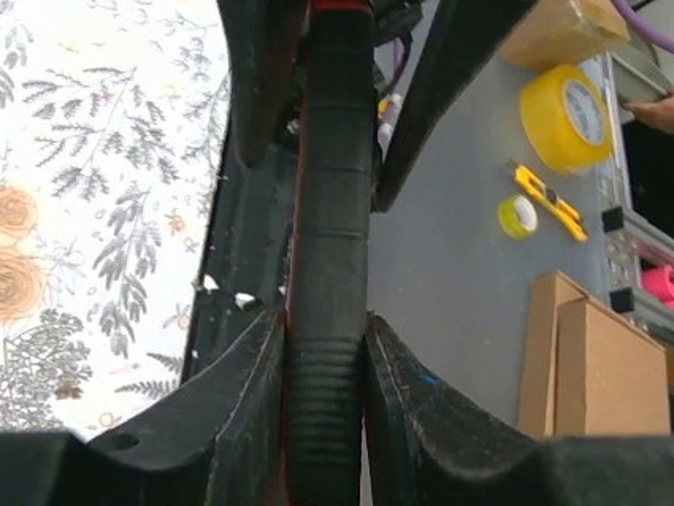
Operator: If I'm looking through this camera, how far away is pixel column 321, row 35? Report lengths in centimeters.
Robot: 15.4 cm.
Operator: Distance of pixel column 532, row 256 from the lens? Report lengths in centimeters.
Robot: 64.1 cm.
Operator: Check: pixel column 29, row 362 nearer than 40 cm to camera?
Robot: Yes.
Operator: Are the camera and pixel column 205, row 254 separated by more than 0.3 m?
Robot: Yes.
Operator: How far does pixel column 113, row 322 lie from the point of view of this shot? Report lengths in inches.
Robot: 13.9 in.
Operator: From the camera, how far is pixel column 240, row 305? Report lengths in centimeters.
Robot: 41.4 cm.
